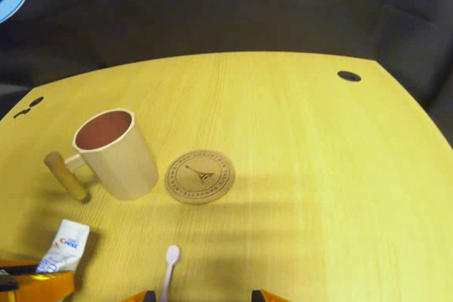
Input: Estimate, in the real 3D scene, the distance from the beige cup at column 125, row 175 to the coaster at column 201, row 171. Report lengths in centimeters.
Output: I get 9.9 cm.
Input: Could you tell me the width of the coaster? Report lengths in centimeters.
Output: About 8.9 cm.
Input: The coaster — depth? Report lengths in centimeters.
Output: About 32.4 cm.
